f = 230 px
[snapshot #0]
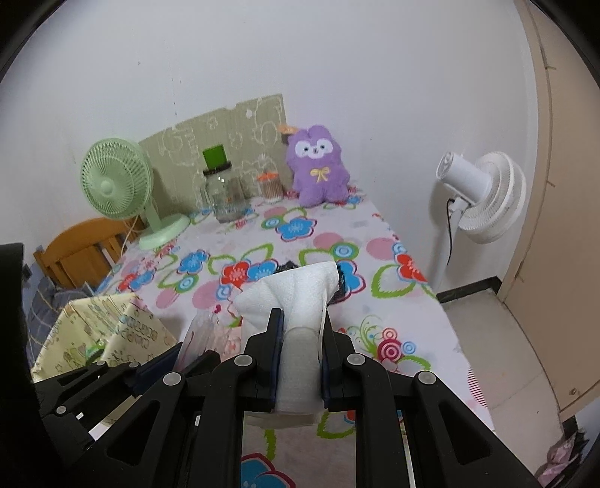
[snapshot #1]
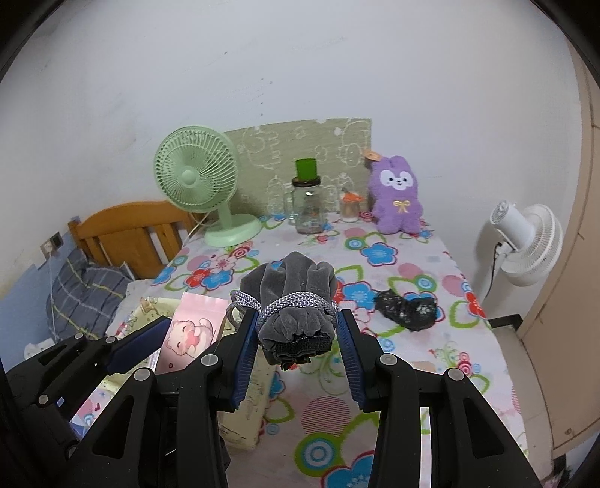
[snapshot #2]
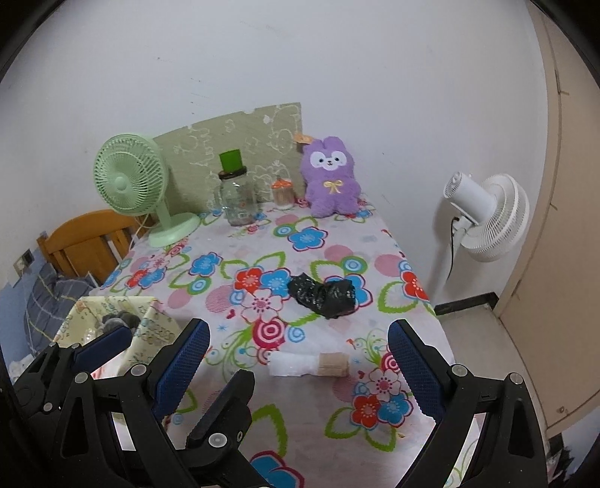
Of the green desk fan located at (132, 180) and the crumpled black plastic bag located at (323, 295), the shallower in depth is the crumpled black plastic bag.
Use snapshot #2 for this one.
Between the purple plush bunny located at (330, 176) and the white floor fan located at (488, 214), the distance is 0.469 meters.
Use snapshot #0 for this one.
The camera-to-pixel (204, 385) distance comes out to 0.069 meters.
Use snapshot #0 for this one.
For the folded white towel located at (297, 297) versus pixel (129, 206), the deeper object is pixel (129, 206).
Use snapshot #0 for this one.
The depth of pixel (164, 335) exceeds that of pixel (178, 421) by 0.199 meters.
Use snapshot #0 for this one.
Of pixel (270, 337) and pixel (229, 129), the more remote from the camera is pixel (229, 129).
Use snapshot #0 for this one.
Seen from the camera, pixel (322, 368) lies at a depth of 0.082 meters.
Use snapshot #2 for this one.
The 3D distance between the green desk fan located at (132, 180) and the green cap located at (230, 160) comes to 0.241 meters.
